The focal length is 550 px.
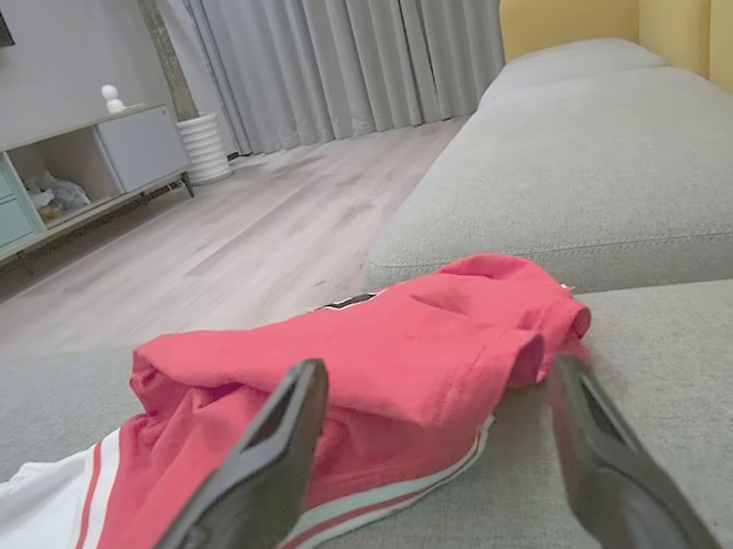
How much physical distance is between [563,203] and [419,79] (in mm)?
3196

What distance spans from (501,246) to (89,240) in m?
2.626

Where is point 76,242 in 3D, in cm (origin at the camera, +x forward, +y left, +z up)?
(277.6, 136.7, 14.4)

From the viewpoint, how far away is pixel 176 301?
167.4 centimetres

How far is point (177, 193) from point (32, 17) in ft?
3.358

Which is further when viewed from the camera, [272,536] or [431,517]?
[431,517]

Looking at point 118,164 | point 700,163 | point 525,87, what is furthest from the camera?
point 118,164

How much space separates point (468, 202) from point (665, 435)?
1.526 feet

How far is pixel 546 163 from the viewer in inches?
26.89

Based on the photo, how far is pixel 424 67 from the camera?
3.520 m

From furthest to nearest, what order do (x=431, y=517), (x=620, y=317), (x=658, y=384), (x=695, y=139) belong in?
(x=695, y=139) → (x=620, y=317) → (x=658, y=384) → (x=431, y=517)

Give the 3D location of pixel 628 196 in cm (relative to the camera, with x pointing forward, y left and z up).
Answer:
(54.9, -27.0, 8.2)

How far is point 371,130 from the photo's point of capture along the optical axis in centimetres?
377.6

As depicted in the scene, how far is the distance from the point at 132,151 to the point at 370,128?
1.573m

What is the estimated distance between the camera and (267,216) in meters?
2.331

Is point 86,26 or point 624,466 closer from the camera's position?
point 624,466

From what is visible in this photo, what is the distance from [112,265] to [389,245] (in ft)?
6.058

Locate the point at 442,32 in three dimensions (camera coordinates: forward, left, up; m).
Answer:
(3.407, -0.466, 1.453)

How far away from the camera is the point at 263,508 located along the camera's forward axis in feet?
0.257

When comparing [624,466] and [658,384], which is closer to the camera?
[624,466]

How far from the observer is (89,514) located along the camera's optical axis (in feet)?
0.815

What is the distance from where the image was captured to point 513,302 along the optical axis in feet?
0.901

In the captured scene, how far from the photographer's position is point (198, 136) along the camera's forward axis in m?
3.290
